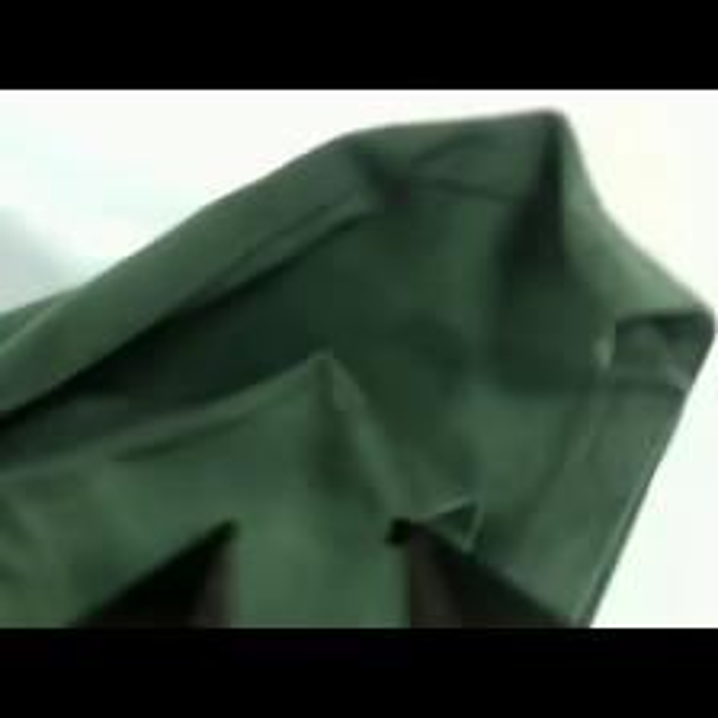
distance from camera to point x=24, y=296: 20.9 cm
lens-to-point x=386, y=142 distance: 17.3 cm
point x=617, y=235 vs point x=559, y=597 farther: Point x=559, y=597
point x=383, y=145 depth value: 17.3 cm
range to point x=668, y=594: 19.2 cm
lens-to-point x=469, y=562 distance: 16.7 cm
